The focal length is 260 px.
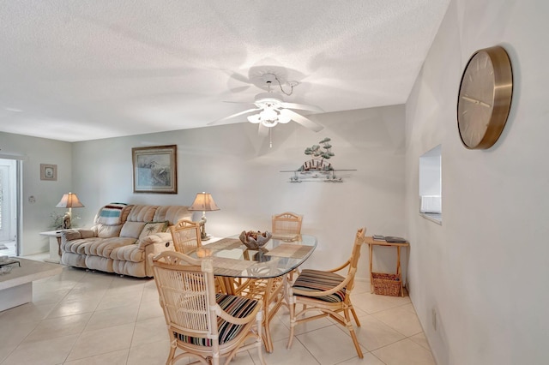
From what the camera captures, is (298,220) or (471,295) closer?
(471,295)

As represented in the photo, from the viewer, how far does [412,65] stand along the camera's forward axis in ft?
8.02

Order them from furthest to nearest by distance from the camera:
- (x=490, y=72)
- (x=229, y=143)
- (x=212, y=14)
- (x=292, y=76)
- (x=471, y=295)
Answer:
1. (x=229, y=143)
2. (x=292, y=76)
3. (x=212, y=14)
4. (x=471, y=295)
5. (x=490, y=72)

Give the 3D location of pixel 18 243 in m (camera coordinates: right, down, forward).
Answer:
(-5.13, 1.23, 5.29)

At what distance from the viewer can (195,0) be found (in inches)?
62.1

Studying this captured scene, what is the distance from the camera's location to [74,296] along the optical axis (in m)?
3.36

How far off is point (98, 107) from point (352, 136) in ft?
11.8

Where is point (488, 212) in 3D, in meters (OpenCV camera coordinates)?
(0.92, 0.13, 1.13)

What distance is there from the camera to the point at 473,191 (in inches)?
51.1

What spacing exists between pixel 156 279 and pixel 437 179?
265 cm

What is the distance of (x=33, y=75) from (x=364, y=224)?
13.7 ft

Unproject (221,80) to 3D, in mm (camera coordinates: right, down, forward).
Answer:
(-544, -1058, 2725)

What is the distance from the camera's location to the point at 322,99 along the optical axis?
3.37m

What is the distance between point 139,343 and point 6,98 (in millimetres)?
3339

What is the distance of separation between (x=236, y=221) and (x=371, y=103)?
110 inches

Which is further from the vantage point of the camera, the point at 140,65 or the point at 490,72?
the point at 140,65

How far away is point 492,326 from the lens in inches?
43.1

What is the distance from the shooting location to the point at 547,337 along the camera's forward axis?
30.4 inches

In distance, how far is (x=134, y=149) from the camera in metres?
5.44

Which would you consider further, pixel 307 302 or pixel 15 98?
pixel 15 98

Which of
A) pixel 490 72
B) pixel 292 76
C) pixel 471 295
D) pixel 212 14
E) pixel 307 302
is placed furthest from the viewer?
pixel 292 76

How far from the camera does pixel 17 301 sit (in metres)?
3.04

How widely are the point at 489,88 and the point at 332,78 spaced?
185 centimetres
